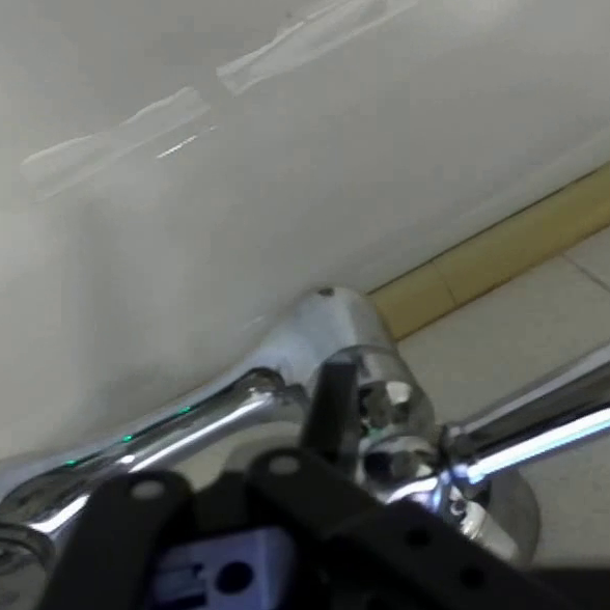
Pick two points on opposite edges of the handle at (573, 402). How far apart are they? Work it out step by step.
True span: about 1.6 cm
Edges: (560, 369), (587, 437)
Span in the image = sqrt((587 - 560)^2 + (437 - 369)^2) = 73 px
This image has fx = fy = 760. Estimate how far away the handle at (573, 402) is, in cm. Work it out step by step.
Distance = focal length * true span / span in the image = 760 * 1.6 / 73 = 16.7 cm
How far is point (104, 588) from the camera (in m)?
0.09
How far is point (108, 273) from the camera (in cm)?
42.8
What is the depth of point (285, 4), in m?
0.45
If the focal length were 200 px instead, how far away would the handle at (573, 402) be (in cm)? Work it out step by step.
Distance = focal length * true span / span in the image = 200 * 1.6 / 73 = 4.4 cm
